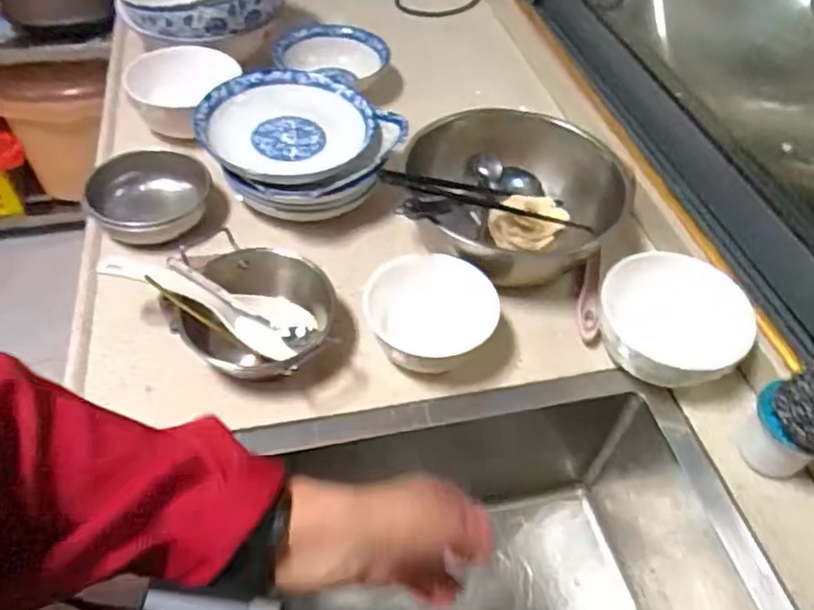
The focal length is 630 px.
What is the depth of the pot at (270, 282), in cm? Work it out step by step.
Opposite edges: (170, 315), (335, 315)
Actual size ≈ 14.7 cm
Apparent size = 335 - 170 = 165 px
Depth = focal length × actual size / apparent size = 630 × 14.7 / 165 = 56.1 cm
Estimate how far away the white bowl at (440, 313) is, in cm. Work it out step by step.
Opposite edges: (363, 311), (501, 311)
Actual size ≈ 12.5 cm
Apparent size = 501 - 363 = 138 px
Depth = focal length × actual size / apparent size = 630 × 12.5 / 138 = 57.1 cm
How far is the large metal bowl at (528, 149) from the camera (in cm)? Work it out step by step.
Opposite edges: (406, 172), (629, 172)
Actual size ≈ 23.4 cm
Apparent size = 629 - 406 = 223 px
Depth = focal length × actual size / apparent size = 630 × 23.4 / 223 = 66.1 cm
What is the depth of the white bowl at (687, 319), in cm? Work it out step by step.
Opposite edges: (599, 319), (756, 319)
Actual size ≈ 14.0 cm
Apparent size = 756 - 599 = 157 px
Depth = focal length × actual size / apparent size = 630 × 14.0 / 157 = 56.2 cm
